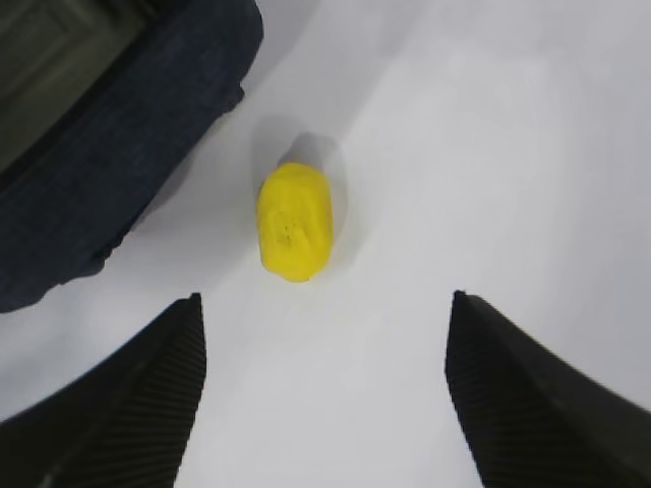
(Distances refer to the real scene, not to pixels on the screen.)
What's the as-the-crow-flies distance from the point at (570,235) to the point at (511,260)? approximately 1.4 inches
What's the camera's distance to the point at (319,276)? approximately 12.1 inches
Guess how far the point at (193,389) is from the lens. approximately 4.4 inches
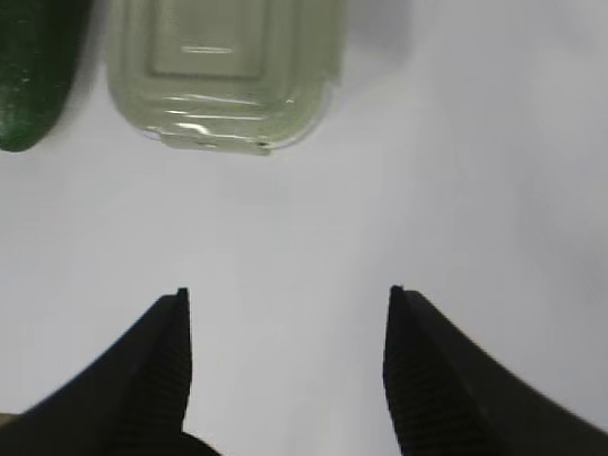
What's the as-the-crow-flies distance from the point at (135,270) to the point at (100,284)? approximately 1.0 inches
What's the camera's distance to the point at (416,87)? approximately 10.7 inches
Guess how far the point at (523,26) is from the lens. approximately 10.2 inches
